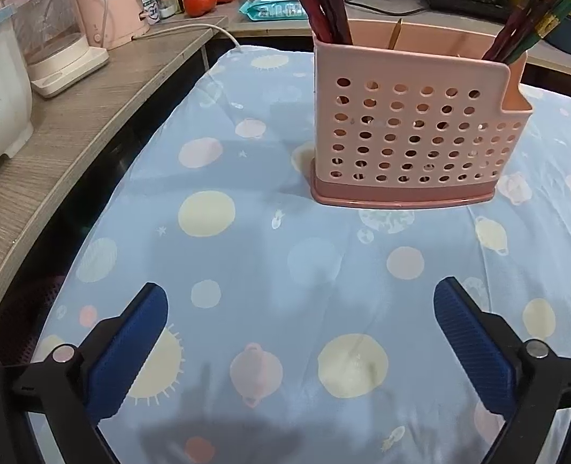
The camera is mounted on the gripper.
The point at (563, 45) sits 48 cm from the camera.
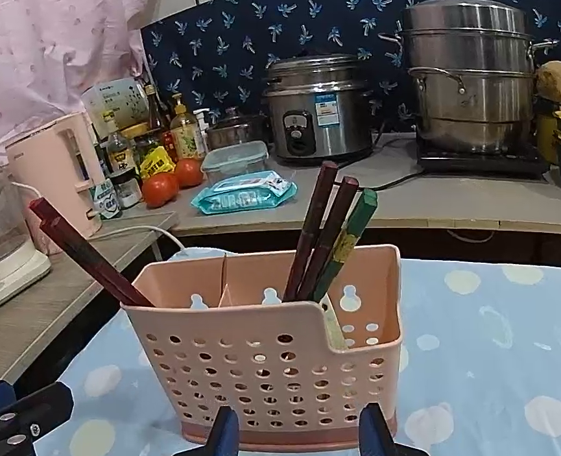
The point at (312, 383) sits 26 cm from the camera.
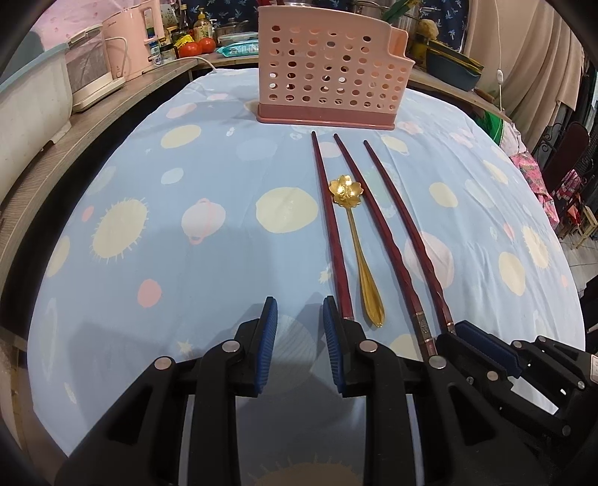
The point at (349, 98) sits 23 cm from the camera.
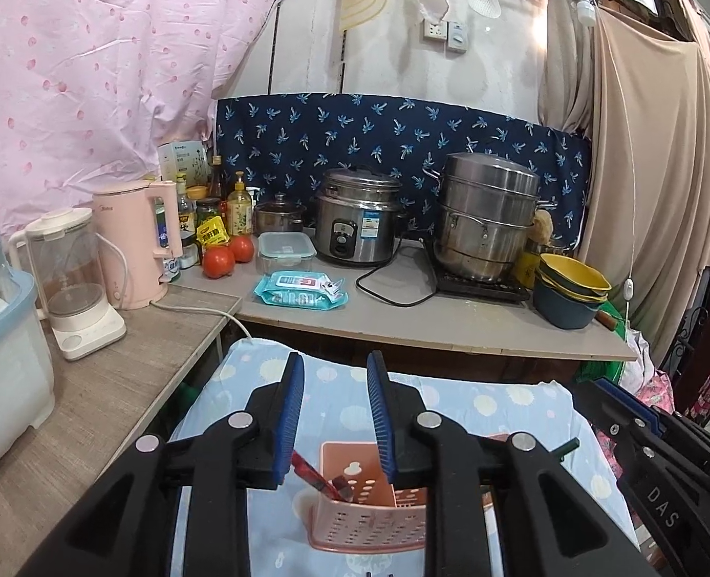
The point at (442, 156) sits 100 cm from the camera.
